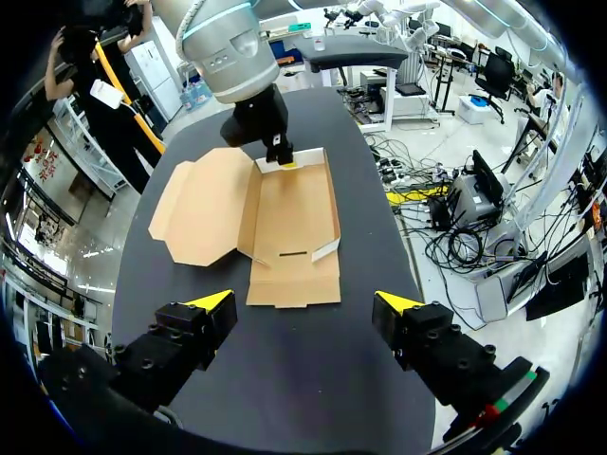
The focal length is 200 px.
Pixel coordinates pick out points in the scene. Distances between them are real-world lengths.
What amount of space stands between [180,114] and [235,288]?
428.9 centimetres

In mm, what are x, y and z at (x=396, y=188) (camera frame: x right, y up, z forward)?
(597, 222, 1195)

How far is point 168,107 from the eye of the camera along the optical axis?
282.4cm

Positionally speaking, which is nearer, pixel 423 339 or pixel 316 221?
pixel 423 339

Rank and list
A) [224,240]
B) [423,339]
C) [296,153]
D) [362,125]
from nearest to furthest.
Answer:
[423,339] < [224,240] < [296,153] < [362,125]

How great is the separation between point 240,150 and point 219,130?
284 mm

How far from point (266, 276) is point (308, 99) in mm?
560

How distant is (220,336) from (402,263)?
0.261 m

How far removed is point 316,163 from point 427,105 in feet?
5.900

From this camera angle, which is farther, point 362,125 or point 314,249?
point 362,125

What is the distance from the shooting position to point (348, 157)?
39.2 cm

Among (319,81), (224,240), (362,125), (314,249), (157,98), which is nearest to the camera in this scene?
(224,240)

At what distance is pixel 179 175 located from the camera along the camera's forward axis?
0.354 metres

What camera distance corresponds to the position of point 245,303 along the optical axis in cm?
27.9

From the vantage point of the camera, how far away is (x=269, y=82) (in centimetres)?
20.8

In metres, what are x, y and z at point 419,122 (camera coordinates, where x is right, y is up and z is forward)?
(1.136, 0.987, 1.573)

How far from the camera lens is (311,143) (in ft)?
1.428

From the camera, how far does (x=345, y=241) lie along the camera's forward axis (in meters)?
0.303

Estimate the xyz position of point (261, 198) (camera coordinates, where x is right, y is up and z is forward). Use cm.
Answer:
(-8.3, 4.5, 37.4)

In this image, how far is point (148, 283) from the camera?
0.328 meters

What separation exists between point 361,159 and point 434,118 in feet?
6.149

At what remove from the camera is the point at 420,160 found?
1.331 meters

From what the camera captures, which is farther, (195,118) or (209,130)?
(195,118)
